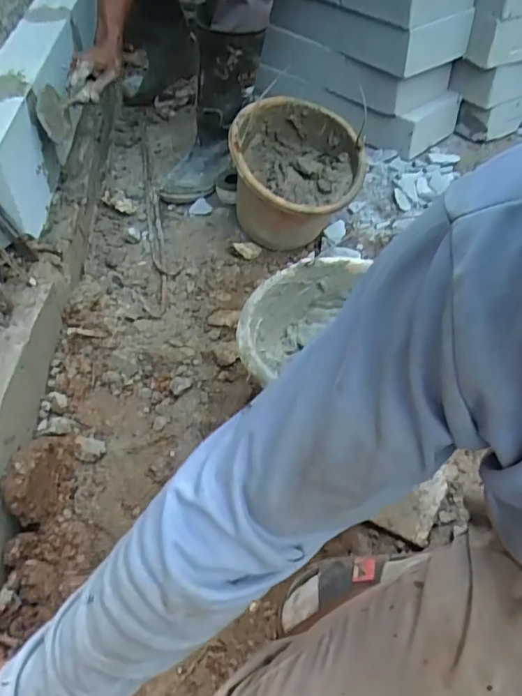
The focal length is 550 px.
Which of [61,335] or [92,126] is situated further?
[92,126]

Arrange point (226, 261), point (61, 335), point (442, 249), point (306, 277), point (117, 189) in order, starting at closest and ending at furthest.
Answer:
point (442, 249) → point (306, 277) → point (61, 335) → point (226, 261) → point (117, 189)

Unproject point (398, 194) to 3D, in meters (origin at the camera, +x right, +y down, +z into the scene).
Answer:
(0.306, -0.341, 1.216)

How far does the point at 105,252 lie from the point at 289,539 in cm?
89.3

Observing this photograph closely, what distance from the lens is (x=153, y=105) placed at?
151.9 cm

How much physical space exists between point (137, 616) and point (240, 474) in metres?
0.122

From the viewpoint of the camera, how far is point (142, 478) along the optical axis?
80.4 centimetres

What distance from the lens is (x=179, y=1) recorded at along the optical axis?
154.4 cm

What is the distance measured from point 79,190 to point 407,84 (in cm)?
76.0

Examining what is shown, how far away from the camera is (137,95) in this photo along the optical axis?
1508 mm

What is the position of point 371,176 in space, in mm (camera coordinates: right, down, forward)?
(257, -397, 1273)

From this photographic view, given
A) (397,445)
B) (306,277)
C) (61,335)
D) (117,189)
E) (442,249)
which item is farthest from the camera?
(117,189)

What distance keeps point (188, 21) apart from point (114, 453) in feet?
4.531

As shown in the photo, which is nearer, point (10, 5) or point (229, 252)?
point (229, 252)

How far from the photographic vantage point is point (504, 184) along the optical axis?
21.1 cm

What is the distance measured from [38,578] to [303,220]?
72.5 centimetres

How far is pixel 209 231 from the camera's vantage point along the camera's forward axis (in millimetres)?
1159

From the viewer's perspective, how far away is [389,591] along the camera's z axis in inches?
15.73

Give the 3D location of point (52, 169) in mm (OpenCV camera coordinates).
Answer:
(-391, -335, 1031)

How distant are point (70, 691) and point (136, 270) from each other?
827 mm

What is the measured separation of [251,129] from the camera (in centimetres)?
110.3

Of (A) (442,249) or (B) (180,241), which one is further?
(B) (180,241)

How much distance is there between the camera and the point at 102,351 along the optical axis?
937 millimetres
